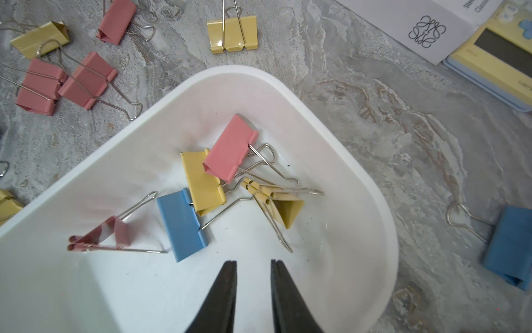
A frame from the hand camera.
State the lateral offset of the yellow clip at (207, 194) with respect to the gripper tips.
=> left by 39 mm
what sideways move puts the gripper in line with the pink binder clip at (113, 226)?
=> left by 104 mm
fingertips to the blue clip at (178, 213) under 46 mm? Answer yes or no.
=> no
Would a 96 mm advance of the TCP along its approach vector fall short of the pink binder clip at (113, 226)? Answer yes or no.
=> no
